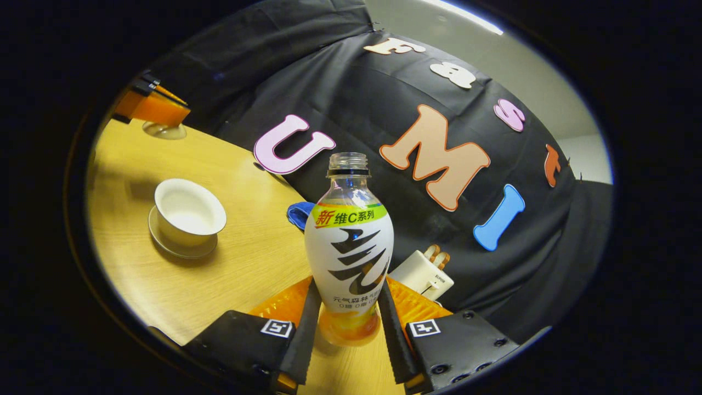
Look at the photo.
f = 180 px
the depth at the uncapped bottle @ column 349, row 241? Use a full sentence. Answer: The uncapped bottle @ column 349, row 241 appears at a camera distance of 91mm.
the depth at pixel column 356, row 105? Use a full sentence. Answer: Pixel column 356, row 105 appears at a camera distance of 686mm.
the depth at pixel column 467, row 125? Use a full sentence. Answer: Pixel column 467, row 125 appears at a camera distance of 586mm.
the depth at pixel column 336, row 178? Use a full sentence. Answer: Pixel column 336, row 178 appears at a camera distance of 106mm.
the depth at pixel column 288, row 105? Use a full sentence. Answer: Pixel column 288, row 105 appears at a camera distance of 756mm.
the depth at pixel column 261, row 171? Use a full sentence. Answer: Pixel column 261, row 171 appears at a camera distance of 661mm.
